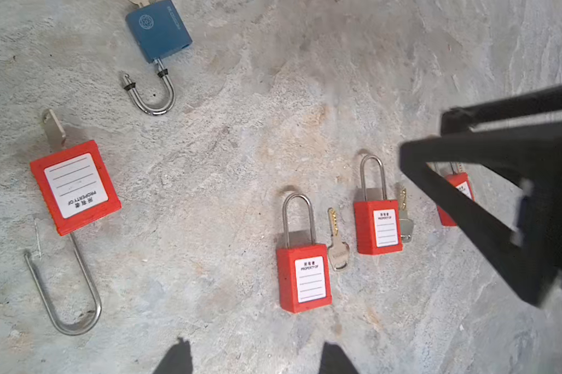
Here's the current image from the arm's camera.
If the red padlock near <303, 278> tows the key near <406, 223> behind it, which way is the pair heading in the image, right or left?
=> Left
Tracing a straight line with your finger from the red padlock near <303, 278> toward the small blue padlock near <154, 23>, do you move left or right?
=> Left
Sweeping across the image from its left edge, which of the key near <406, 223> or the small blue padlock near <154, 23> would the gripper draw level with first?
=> The small blue padlock
